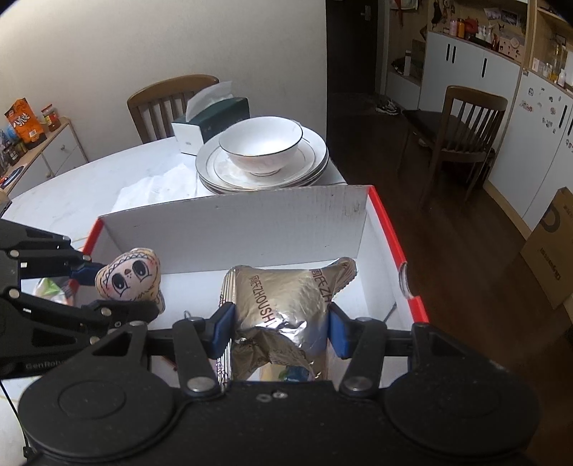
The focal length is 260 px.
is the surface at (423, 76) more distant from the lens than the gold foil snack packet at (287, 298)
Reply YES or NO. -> YES
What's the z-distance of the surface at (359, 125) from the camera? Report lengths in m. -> Around 2.094 metres.
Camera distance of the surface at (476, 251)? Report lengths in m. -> It's about 1.168 metres away.
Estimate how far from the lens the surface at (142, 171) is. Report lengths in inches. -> Roughly 18.8 inches.
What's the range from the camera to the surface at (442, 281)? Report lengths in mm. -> The camera is 1085 millimetres from the surface at (442, 281).
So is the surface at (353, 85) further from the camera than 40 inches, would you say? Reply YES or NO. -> YES
